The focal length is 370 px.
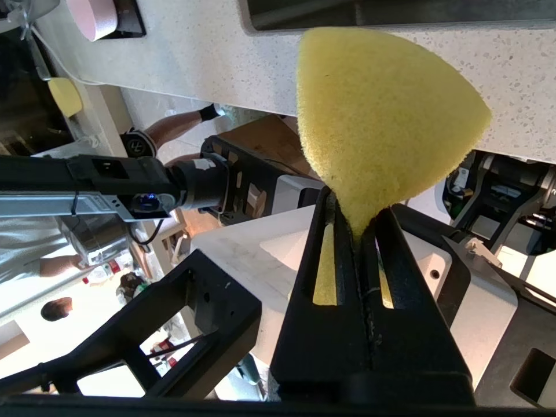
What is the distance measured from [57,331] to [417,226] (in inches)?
164.71

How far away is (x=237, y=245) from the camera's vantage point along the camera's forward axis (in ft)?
1.139

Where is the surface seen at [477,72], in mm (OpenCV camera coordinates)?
(160, -109, 282)

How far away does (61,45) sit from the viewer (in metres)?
1.073

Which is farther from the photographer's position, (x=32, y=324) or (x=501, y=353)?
(x=32, y=324)

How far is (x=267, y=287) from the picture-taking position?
0.296m

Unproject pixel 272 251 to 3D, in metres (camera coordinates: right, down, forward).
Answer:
(-0.004, 0.042, 0.371)

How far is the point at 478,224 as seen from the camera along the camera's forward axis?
0.951 m

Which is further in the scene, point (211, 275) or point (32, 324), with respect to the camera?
point (32, 324)

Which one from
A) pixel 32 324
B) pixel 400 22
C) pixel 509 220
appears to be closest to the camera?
pixel 400 22

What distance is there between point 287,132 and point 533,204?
42.89 inches

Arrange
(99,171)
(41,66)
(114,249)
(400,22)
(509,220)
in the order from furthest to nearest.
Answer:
(114,249), (41,66), (509,220), (99,171), (400,22)

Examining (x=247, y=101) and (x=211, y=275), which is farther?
(x=247, y=101)

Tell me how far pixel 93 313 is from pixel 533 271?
3.767 meters

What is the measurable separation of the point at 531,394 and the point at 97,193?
56.5 centimetres

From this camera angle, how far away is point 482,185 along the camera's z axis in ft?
3.167

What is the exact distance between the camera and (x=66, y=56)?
3.551ft

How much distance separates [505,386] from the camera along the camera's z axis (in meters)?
0.380

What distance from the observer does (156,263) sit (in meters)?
1.482

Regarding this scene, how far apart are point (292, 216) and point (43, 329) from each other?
423.3cm

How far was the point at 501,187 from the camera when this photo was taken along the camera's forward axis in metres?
0.926

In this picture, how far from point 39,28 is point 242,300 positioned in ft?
4.043

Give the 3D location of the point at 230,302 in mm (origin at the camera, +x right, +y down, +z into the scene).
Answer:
(-35, 72, 291)
